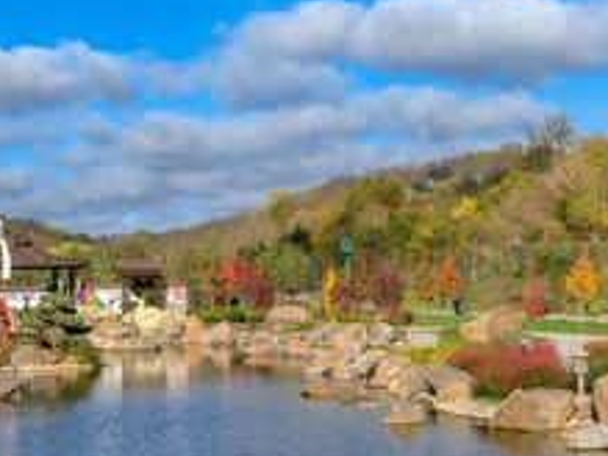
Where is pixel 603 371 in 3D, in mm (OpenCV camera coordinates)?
(6314, 3038, 30574)

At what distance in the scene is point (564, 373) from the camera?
100 ft

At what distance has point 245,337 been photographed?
54.8 m

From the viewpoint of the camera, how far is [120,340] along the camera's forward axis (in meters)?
54.8

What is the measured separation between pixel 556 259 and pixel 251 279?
527 inches

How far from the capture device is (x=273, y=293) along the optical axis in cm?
6488

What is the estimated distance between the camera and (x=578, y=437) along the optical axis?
2425cm

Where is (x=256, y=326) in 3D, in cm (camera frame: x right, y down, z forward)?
(-167, 383, 5830)

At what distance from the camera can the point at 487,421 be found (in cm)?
2813

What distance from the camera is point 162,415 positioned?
31.6m

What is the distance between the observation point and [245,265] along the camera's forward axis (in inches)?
2679

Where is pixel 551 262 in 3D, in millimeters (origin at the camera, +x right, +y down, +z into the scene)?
(10448, 1458, 61813)

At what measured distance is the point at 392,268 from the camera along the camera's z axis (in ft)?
207
